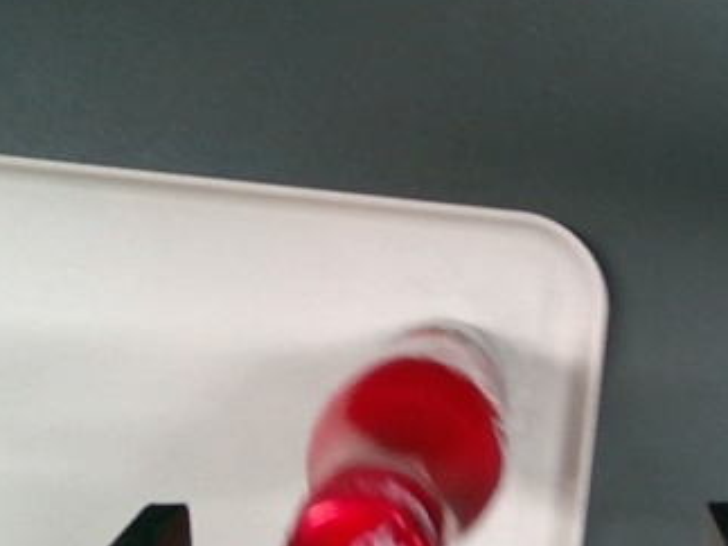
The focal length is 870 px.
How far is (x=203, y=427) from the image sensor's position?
34.8cm

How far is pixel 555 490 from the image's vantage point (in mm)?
331

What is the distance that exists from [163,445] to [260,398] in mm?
41

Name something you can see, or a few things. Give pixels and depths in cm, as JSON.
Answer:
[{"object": "bottle", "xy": [402, 481], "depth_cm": 16.2}]

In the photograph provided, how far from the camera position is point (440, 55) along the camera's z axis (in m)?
0.330

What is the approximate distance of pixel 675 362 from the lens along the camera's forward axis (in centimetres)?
32.4

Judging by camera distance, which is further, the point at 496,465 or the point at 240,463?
the point at 240,463

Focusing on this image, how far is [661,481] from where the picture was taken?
0.326m

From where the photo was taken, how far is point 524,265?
328mm

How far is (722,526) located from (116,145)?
28.4cm

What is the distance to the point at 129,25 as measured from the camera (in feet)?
1.134

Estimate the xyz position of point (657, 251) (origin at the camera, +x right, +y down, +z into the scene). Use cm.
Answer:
(11.2, -0.8, 32.3)

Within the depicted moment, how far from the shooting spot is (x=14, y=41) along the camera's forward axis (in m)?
0.352

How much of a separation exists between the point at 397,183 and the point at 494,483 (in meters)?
0.143

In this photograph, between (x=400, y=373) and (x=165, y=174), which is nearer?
(x=400, y=373)

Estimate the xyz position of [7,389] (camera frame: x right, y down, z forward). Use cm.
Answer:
(-13.5, 4.4, 35.8)

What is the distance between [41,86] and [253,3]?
88mm
